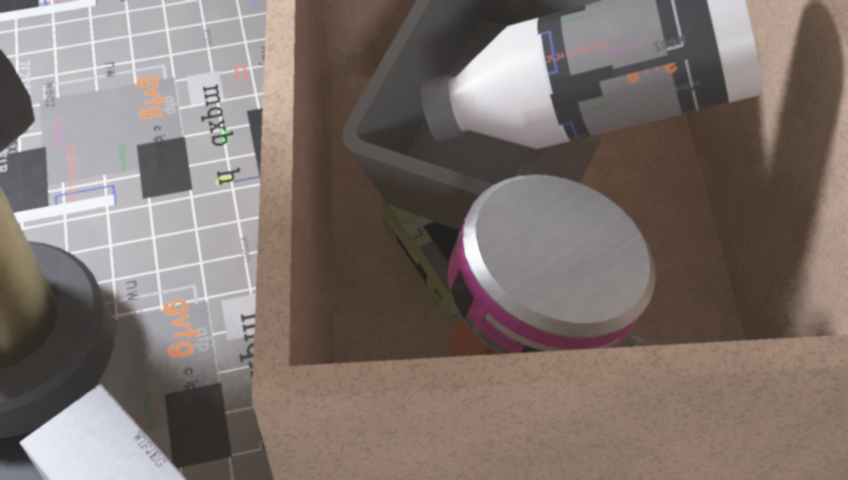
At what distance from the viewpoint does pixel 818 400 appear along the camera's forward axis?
41.1 cm

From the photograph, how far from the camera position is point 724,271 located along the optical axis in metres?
0.680

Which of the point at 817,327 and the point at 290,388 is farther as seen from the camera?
the point at 817,327

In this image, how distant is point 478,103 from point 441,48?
0.128m

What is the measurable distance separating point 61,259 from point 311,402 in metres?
0.315

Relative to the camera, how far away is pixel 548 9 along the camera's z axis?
2.053 feet

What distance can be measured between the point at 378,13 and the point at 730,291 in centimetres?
28.2

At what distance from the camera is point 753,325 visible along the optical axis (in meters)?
0.635

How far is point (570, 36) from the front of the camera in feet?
1.654

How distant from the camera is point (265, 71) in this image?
480mm

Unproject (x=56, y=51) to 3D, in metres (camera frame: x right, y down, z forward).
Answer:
(-0.260, -0.133, 0.805)

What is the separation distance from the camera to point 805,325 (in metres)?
0.553

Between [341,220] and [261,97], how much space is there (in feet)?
0.408

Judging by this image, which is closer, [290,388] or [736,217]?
[290,388]

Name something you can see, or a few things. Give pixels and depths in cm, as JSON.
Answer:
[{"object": "can", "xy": [549, 268], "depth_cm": 47.0}]

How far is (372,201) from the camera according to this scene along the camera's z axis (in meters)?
0.716

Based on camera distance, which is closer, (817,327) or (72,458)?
(72,458)

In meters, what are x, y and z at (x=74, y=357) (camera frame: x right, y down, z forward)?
(-0.188, 0.063, 0.614)
